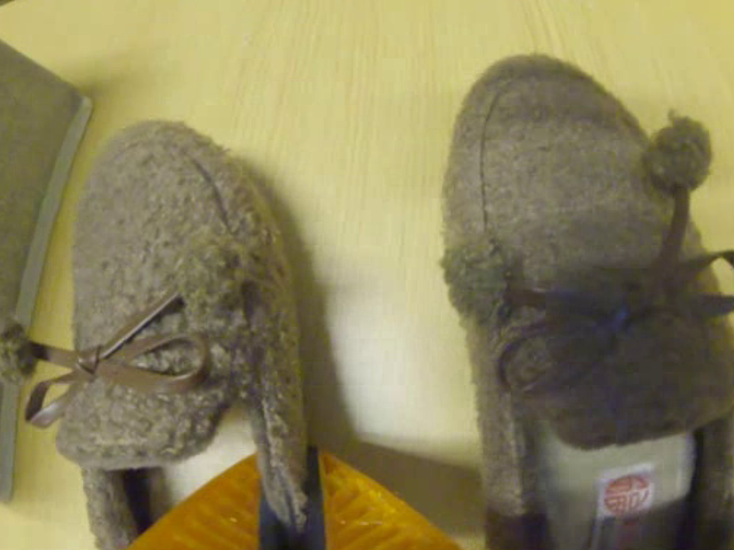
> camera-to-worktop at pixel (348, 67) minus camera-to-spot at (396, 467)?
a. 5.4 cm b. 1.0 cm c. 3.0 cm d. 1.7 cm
a
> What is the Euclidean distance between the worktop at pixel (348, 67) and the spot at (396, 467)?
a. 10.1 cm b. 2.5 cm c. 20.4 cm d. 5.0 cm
c
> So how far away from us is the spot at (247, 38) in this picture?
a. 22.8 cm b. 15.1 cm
a
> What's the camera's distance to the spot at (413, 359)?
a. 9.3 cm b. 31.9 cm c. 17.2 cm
c
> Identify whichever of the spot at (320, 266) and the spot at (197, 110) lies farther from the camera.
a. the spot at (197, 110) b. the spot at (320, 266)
a
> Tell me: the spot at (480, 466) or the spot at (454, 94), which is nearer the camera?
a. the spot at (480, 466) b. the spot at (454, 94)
a
